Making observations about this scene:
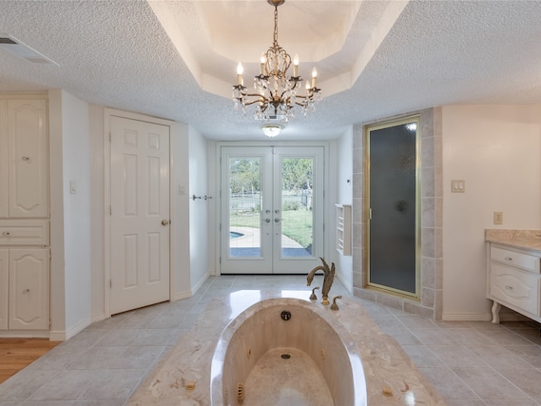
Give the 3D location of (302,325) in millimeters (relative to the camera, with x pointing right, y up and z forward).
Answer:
(236, -896, 2104)

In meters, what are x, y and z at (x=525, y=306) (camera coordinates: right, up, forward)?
(2.19, -0.89, 2.48)

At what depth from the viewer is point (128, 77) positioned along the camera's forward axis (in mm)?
2244

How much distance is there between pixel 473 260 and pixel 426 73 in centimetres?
196

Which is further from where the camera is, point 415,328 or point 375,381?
point 415,328

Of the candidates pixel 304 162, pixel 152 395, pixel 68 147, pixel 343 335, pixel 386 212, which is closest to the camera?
pixel 152 395

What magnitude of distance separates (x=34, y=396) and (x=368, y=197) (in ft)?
11.4

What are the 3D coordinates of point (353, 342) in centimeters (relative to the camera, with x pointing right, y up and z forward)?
(45, -77, 158)

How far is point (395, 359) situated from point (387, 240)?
2189 millimetres

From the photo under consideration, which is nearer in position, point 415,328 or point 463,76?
point 463,76

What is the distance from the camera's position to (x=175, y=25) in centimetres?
183

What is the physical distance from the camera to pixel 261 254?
4730 mm

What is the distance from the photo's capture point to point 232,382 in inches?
60.7

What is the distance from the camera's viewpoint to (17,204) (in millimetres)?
2566

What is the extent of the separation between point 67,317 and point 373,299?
3.19 m

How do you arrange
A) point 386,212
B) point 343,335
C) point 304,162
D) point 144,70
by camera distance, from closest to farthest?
1. point 343,335
2. point 144,70
3. point 386,212
4. point 304,162

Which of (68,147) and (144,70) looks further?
(68,147)

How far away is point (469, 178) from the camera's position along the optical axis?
9.64ft

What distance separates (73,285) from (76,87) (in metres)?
1.78

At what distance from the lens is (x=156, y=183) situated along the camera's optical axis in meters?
3.36

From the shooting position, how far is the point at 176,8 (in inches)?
67.2

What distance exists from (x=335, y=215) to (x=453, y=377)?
280 centimetres

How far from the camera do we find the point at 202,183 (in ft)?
14.3
